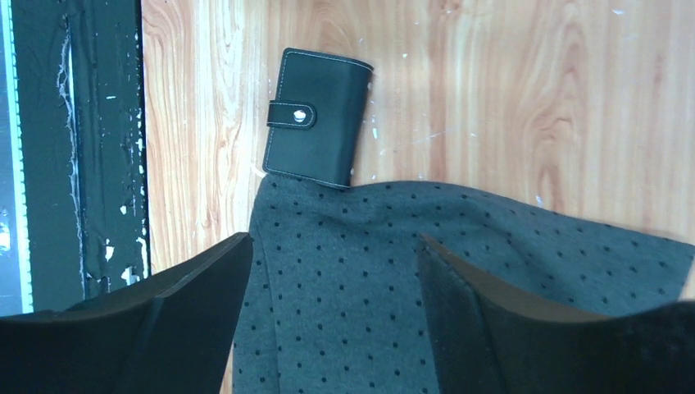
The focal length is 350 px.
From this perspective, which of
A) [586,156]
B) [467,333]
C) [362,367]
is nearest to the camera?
[467,333]

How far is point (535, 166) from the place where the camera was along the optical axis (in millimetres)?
299

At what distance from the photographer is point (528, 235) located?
27.4 centimetres

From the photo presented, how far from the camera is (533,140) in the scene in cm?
29.8

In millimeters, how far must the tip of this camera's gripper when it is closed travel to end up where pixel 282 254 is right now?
174

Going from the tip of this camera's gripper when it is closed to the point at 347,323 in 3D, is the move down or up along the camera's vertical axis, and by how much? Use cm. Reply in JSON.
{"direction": "down", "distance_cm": 8.3}

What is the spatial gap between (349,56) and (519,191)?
187 millimetres

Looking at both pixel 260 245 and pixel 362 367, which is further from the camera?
pixel 260 245

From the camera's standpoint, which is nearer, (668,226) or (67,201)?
(668,226)

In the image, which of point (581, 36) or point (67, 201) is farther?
point (67, 201)

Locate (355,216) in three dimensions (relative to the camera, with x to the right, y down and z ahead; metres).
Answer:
(0.009, 0.018, 0.300)

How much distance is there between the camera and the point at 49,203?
0.333m

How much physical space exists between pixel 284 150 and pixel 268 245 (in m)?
0.084

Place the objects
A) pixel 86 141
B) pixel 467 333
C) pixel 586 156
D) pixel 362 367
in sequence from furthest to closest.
pixel 86 141, pixel 586 156, pixel 362 367, pixel 467 333

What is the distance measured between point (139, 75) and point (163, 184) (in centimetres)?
10.3

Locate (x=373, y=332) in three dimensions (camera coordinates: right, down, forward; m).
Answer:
(0.022, 0.107, 0.273)

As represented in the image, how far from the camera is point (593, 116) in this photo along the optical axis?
0.959 ft

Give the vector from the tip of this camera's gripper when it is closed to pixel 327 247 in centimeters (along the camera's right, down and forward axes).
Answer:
(-0.8, 2.4, 14.7)

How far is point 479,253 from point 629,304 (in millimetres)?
116

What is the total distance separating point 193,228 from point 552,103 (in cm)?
33.6

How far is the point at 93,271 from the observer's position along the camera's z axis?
337mm

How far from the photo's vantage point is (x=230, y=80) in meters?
0.315

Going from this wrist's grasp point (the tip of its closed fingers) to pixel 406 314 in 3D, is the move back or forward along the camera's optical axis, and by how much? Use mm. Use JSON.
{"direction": "forward", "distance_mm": 116}

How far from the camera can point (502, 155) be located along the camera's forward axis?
30.0 centimetres

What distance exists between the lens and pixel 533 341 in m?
0.056

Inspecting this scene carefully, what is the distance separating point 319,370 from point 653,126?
1.116ft

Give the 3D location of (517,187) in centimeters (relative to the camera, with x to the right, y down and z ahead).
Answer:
(14.9, -0.6, 30.1)
